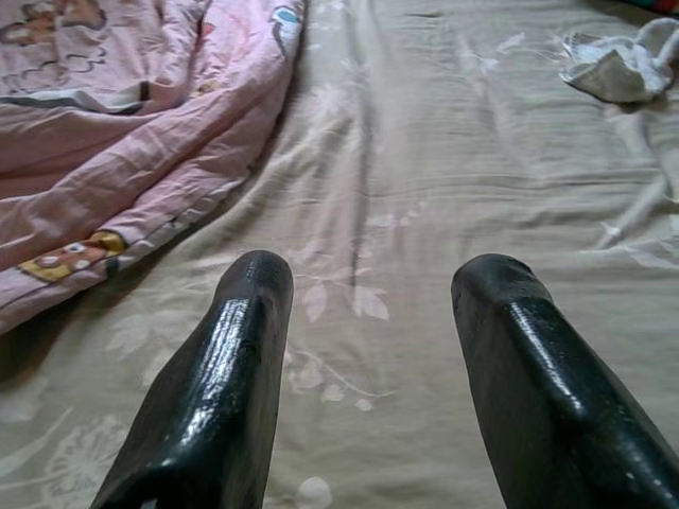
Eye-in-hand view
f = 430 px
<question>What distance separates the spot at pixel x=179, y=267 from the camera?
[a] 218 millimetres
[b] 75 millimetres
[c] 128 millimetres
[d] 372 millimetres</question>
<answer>d</answer>
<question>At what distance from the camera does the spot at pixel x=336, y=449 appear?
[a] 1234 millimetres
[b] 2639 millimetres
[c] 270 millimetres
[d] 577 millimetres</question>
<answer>c</answer>
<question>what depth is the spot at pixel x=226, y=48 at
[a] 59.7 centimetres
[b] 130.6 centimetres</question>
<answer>a</answer>
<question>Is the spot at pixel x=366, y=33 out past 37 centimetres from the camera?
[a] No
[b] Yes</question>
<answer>b</answer>
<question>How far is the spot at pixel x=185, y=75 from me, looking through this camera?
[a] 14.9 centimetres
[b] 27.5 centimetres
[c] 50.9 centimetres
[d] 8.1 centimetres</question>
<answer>c</answer>
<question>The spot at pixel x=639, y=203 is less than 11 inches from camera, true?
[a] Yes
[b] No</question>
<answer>b</answer>
